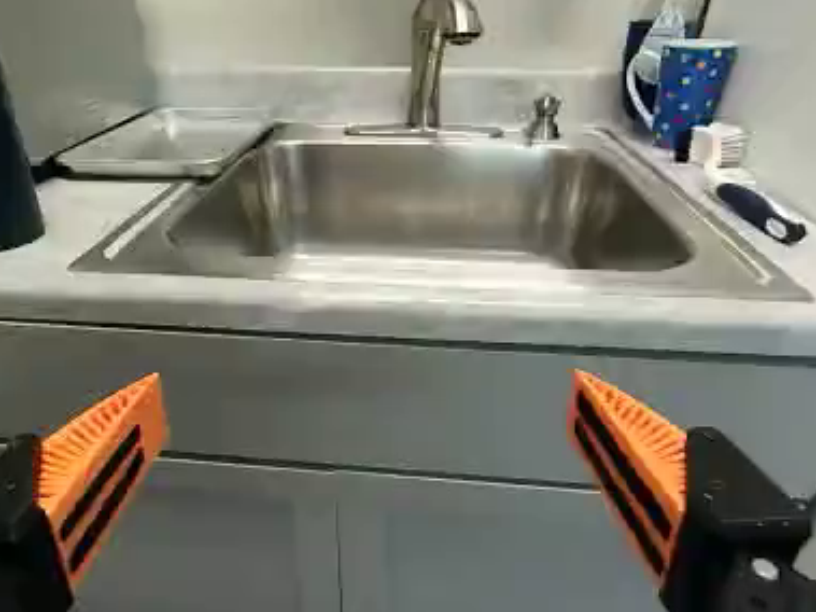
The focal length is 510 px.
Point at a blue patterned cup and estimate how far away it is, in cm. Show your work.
Position in the image: (694, 74)
Endpoints: (690, 128), (701, 39)
Size in the image = √((701 − 690)² + (128 − 39)²) = 90 px
True size ≈ 11.0 cm
Distance from the camera = focal length × true size / size in the image = 510 × 11.0 / 90 = 62.3 cm
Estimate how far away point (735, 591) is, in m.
0.098
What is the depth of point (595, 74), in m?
0.801
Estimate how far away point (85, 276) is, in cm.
42.8
